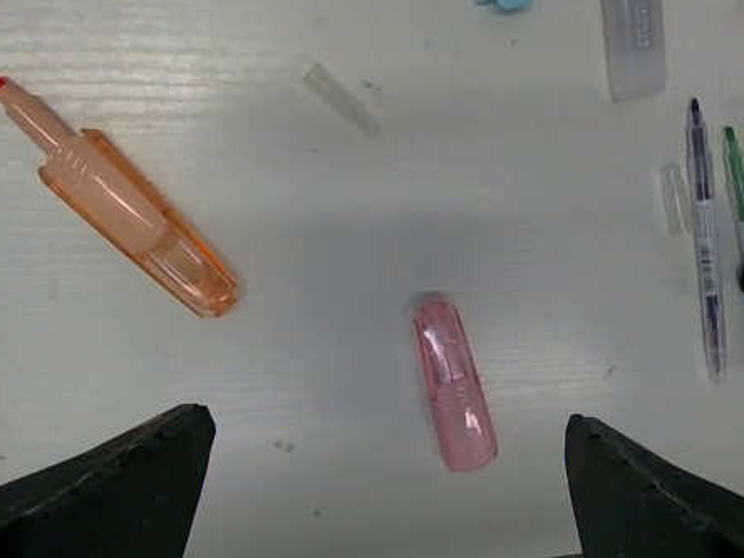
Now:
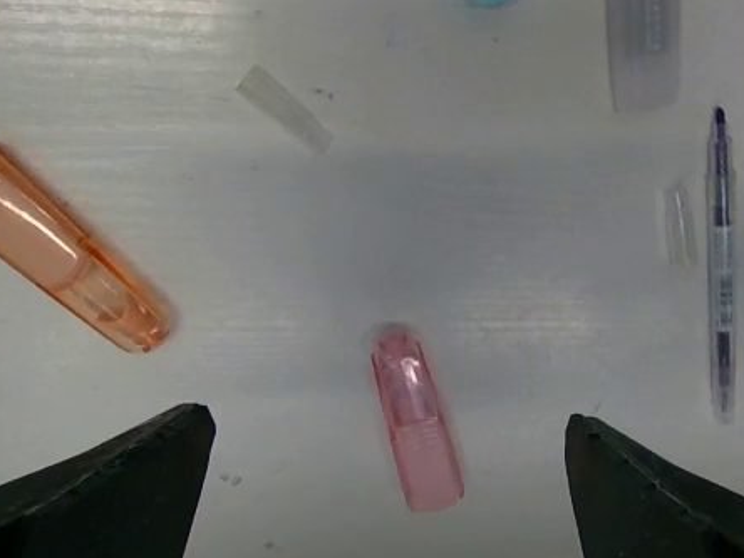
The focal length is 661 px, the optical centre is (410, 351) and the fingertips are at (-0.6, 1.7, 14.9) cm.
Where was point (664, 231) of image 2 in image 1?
[662, 205]
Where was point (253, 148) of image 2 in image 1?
[314, 133]
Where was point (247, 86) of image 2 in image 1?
[309, 80]
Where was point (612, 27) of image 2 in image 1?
[608, 29]
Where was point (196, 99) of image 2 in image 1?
[268, 92]
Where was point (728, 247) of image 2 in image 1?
[707, 219]
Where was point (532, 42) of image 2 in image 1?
[543, 43]
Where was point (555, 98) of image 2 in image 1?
[564, 90]
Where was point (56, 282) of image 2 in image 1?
[141, 250]
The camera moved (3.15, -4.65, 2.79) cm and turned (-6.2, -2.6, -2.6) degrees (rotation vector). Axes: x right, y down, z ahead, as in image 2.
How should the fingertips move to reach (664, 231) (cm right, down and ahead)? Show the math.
Match in image 1: (662, 205)
Lens distortion: small
With the camera's turn undone = (662, 205) rotated by (6.2, 2.6, 2.6) degrees = (714, 137)
Disparity in y = 137 - 231 = -94 px
Pixels from centre = 137 - 351 = -214 px
Depth = (focal length * move down - pixels from centre * move ahead) / disparity = (661 * (-4.65) - (-214) * 2.79) / (-94) = (-3073.65 - (-597.06)) / (-94) = -2476.59 / (-94) = 26.3 cm
Right of the camera = (x - centre x) * depth / focal length = (664 - 410) * 26.3 / 661 = 10.1 cm
Down from the camera = (y - centre y) * depth / focal length = (231 - 351) * 26.3 / 661 = -4.8 cm
Offset = (right, down, depth) - fingertips = (10.1, -4.8, 26.3) - (-0.6, 1.7, 14.9) = (10.7, -6.5, 11.4) cm
Between the fingers? no
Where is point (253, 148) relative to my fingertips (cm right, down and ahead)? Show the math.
Match in image 1: (314, 133)
Lens distortion: small
With the camera's turn undone = (314, 133) rotated by (6.2, 2.6, 2.6) degrees = (353, 48)
Disparity in x = 353 - 253 = 100 px
Pixels from centre = 353 - 410 = -57 px
Depth = (focal length * move right - pixels from centre * move ahead) / disparity = (661 * 3.15 - (-57) * 2.79) / 100 = (2082.15 - (-159.03)) / 100 = 2241.18 / 100 = 22.4 cm
Right of the camera = (x - centre x) * depth / focal length = (253 - 410) * 22.4 / 661 = -5.3 cm
Down from the camera = (y - centre y) * depth / focal length = (148 - 351) * 22.4 / 661 = -6.9 cm
Offset = (right, down, depth) - fingertips = (-5.3, -6.9, 22.4) - (-0.6, 1.7, 14.9) = (-4.7, -8.6, 7.5) cm
Between the fingers? no
